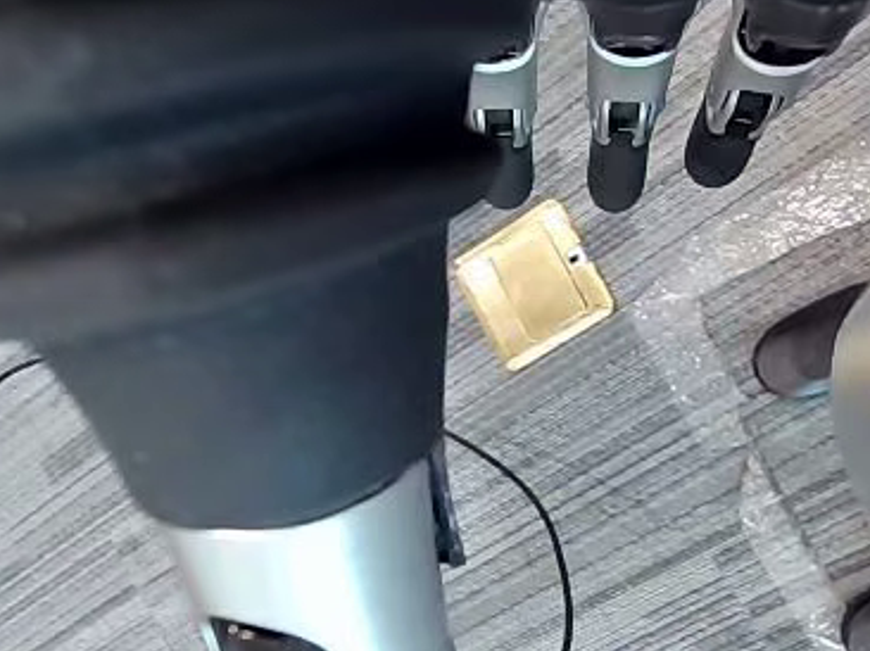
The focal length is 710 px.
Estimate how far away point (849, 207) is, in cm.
57.4
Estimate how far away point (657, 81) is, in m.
0.148
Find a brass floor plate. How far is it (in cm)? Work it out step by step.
Location: (533, 286)
Edge pixels: (502, 231), (564, 340)
Size in the image = √((564 − 502)² + (340 − 231)²) = 125 px
Real size ≈ 11.2 cm
Depth = focal length × real size / size in the image = 710 × 11.2 / 125 = 63.6 cm
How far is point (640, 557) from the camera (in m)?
0.630
